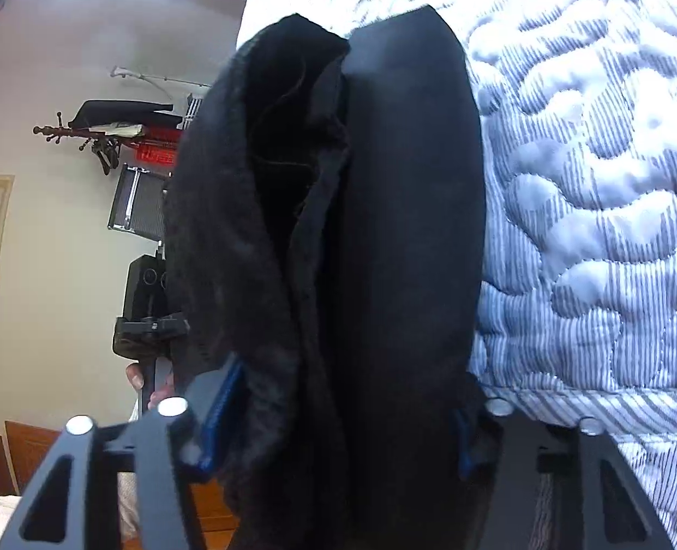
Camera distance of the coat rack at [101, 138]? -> 159.0 centimeters
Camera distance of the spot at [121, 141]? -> 167.7 centimeters
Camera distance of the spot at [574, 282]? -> 9.0 centimeters
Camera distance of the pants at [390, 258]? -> 9.4 centimeters
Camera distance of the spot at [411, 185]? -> 9.4 centimeters
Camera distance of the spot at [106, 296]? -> 188.9 centimeters
